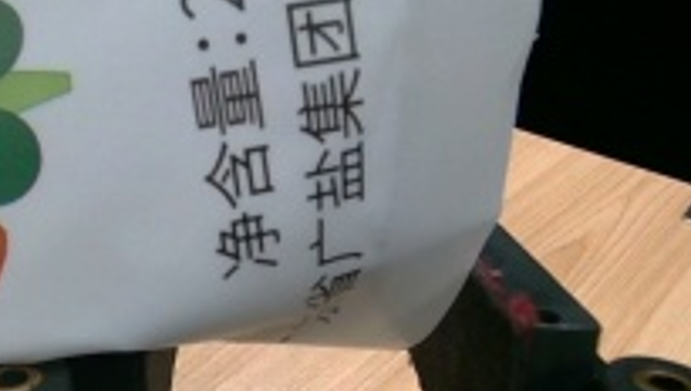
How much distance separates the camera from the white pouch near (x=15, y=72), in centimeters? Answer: about 5.5 centimeters
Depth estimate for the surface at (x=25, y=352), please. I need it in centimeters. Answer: about 6.3 centimeters
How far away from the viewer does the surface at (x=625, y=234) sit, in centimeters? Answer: about 33.6 centimeters
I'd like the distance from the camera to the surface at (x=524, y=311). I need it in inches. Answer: about 2.9 inches
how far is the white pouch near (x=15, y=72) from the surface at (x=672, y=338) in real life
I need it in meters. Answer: about 0.271 meters
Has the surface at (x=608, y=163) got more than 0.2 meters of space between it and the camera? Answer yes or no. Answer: yes
